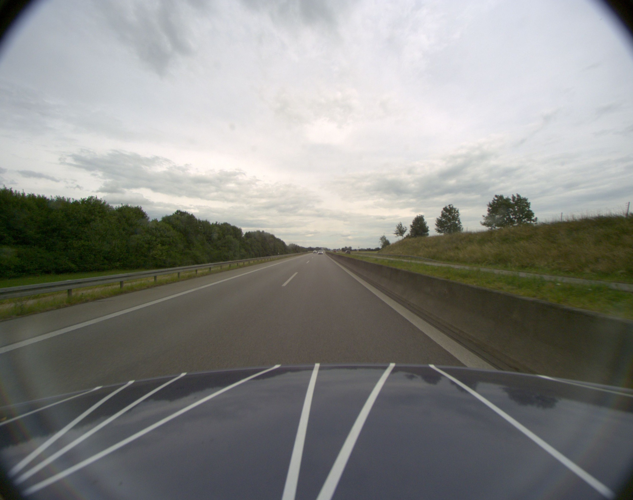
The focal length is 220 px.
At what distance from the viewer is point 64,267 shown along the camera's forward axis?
119ft

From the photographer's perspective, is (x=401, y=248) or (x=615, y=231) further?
(x=401, y=248)

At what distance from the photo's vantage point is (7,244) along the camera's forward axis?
34.0 meters

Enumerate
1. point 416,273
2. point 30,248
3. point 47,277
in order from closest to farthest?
point 416,273 → point 47,277 → point 30,248

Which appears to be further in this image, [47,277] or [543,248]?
[47,277]

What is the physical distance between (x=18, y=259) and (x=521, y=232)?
218 feet

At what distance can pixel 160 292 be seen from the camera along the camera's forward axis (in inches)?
388

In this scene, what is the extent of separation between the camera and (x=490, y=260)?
25.4 meters

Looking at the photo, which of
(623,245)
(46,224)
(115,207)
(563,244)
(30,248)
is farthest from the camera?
(115,207)

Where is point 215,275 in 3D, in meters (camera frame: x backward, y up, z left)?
(-16.49, -1.68, 7.56)

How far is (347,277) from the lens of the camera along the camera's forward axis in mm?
12937

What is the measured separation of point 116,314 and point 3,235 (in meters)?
50.4

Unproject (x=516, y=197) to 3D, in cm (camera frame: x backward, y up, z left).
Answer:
(-3415, 843, -3047)

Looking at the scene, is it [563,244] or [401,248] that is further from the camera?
[401,248]

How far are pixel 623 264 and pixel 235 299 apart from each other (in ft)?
78.2

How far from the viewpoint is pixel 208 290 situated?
9.93 metres

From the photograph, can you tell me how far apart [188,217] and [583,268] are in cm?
8244

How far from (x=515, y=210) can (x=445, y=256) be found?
11558 millimetres

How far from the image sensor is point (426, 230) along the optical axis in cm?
6519

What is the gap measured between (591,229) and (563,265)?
5.00 m

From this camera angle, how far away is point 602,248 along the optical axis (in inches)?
668

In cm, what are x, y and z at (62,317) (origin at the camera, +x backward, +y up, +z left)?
(-623, -181, 715)

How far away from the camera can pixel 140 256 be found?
47.8m
